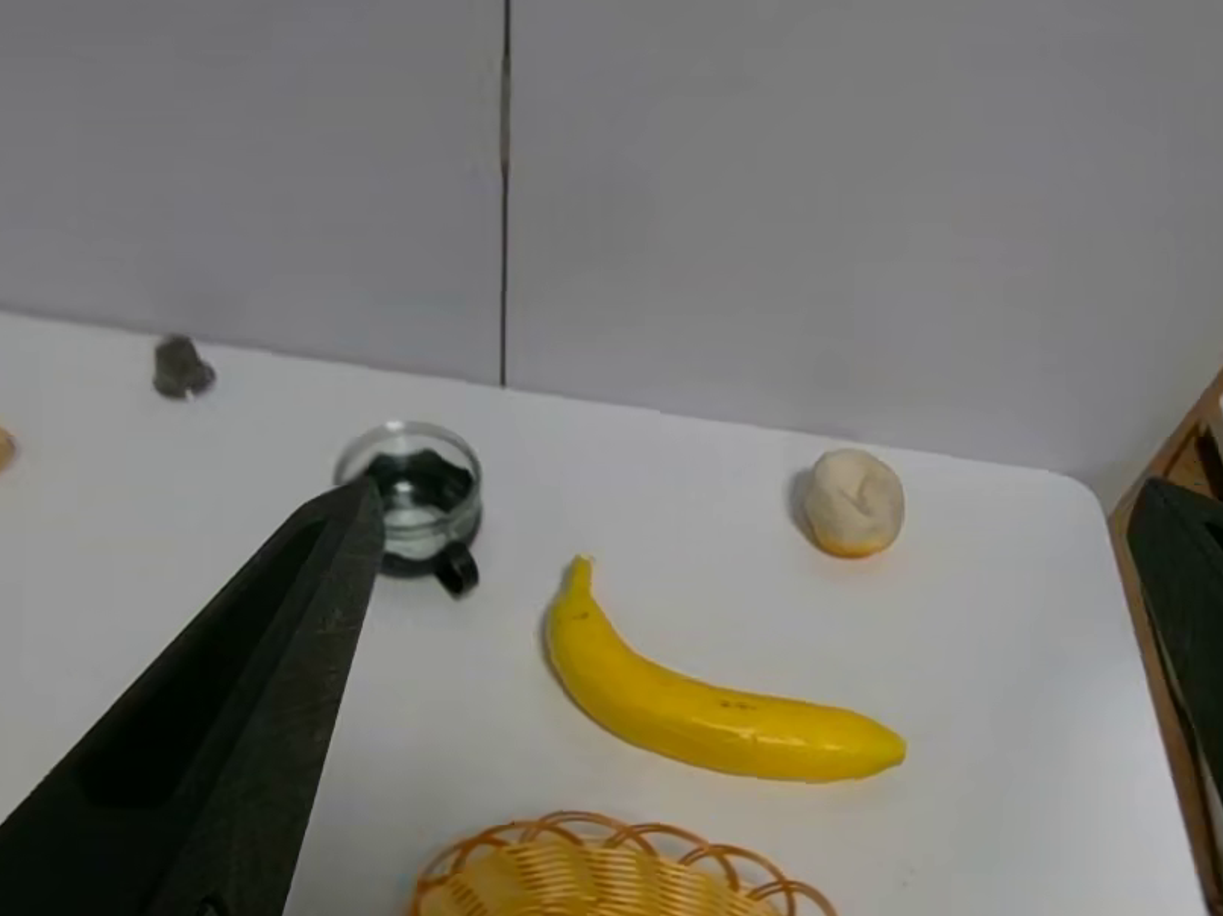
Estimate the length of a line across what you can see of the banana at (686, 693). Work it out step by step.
Physical size ≈ 16.5 cm
Endpoints: (546, 614), (837, 780)
Apparent size = √((837 − 546)² + (780 − 614)²) = 335 px
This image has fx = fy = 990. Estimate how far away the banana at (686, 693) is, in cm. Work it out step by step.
Depth = focal length × physical size ÷ apparent size = 990 × 16.5 ÷ 335 = 48.8 cm
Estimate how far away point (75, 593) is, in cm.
50.1
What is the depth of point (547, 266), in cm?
54.6
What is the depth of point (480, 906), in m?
0.40
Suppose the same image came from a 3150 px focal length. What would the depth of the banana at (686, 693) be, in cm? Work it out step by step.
Depth = focal length × physical size ÷ apparent size = 3150 × 16.5 ÷ 335 = 155.1 cm
